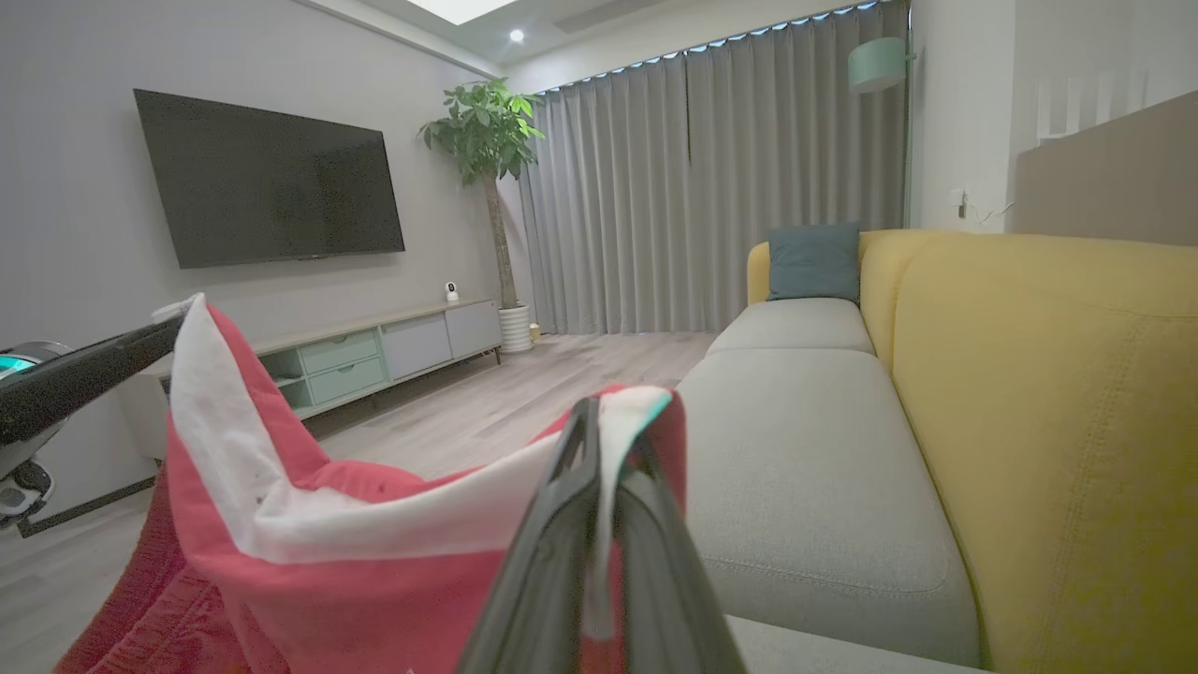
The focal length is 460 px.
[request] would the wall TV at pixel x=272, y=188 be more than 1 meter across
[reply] no
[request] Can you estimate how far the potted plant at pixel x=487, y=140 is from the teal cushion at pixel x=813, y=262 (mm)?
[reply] ~2356 millimeters
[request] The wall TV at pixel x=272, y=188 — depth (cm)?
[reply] 222.6 centimeters.
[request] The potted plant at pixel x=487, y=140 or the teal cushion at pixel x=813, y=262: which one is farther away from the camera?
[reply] I'd go with the potted plant.
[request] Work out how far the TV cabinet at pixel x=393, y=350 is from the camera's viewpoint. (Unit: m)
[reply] The TV cabinet at pixel x=393, y=350 sits about 2.576 meters away.
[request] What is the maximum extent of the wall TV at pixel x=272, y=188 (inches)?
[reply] Probably 46.8 inches.
